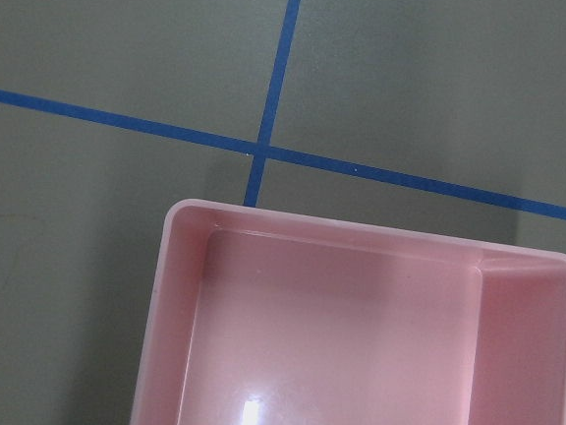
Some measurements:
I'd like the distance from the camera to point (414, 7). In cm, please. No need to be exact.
Approximately 38 cm.
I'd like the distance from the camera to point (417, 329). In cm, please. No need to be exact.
Approximately 36 cm.
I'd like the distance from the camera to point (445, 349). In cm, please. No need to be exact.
Approximately 35 cm.
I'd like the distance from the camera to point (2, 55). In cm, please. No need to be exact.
Approximately 37 cm.
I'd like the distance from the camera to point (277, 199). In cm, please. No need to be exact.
Approximately 37 cm.
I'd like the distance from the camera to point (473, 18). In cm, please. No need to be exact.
Approximately 38 cm.
